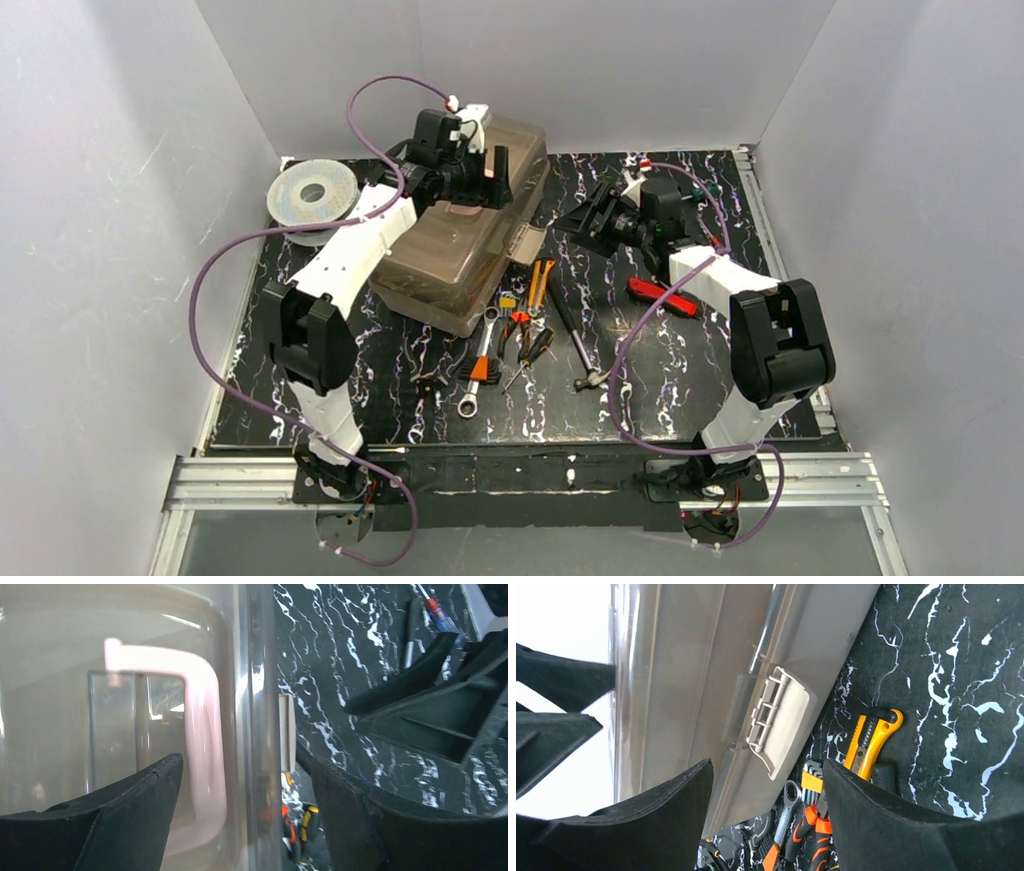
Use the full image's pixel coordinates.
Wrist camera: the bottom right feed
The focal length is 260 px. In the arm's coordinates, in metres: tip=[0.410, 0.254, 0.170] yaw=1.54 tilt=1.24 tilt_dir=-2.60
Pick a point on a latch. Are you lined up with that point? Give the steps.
Latch: at (779, 724)
Where the gripper would land if lowered straight down: (905, 753)
Gap right in the image ≈ -0.063 m
Gap up in the image ≈ 0.026 m
Image right, in the arm's axes = (cos(yaw), sin(yaw)) = (cos(1.54), sin(1.54)) = (0.031, 1.000)
Image up, in the arm's axes = (-sin(yaw), cos(yaw)) = (-1.000, 0.031)
Move = gap right × image right + gap up × image up = -0.063 × (0.031, 1.000) + 0.026 × (-1.000, 0.031) = (-0.028, -0.062) m
Target = tip + move = (0.410, 0.254) + (-0.028, -0.062) = (0.382, 0.192) m
Distance to move = √((-0.028)² + (-0.062)²) = 0.068 m
Lined up (within 0.02 m)? 0.068 ≥ 0.02, so no
